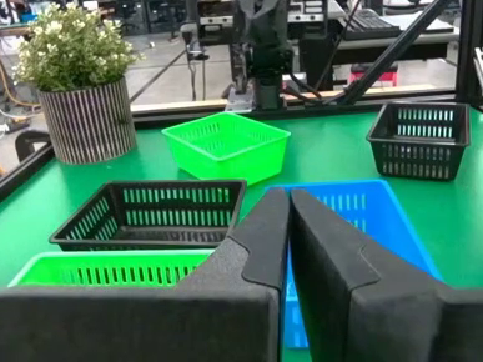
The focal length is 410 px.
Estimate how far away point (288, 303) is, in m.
0.260
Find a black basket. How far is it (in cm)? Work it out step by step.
Position in the image: (151, 214)
Edges: (72, 216), (237, 213)
Apparent size = sqrt((237 - 72)**2 + (216 - 213)**2) = 165 px
Real size ~ 15.8 cm
Distance from the camera = focal length * real size / apparent size = 410 * 15.8 / 165 = 39.3 cm
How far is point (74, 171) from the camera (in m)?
0.603
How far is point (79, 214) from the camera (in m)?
0.378
